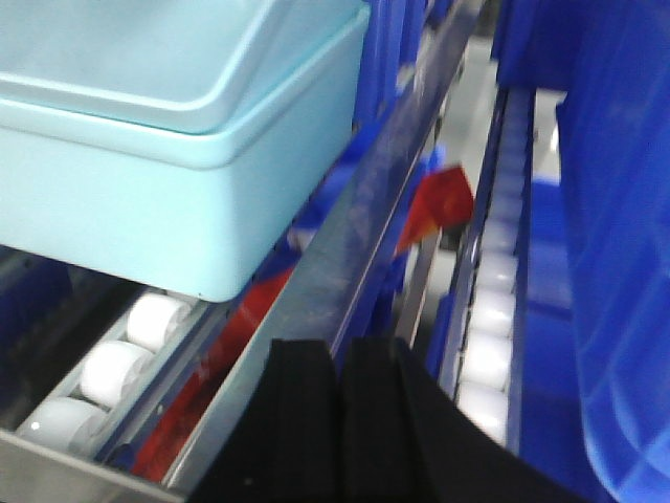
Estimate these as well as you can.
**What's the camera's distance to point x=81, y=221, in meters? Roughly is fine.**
Roughly 0.26m

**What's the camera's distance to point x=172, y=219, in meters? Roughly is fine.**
Roughly 0.24m

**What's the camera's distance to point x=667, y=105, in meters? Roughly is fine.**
Roughly 0.23m

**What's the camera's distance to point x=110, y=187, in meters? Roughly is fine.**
Roughly 0.24m

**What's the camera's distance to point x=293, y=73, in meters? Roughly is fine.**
Roughly 0.27m

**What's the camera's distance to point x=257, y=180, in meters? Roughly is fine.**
Roughly 0.26m

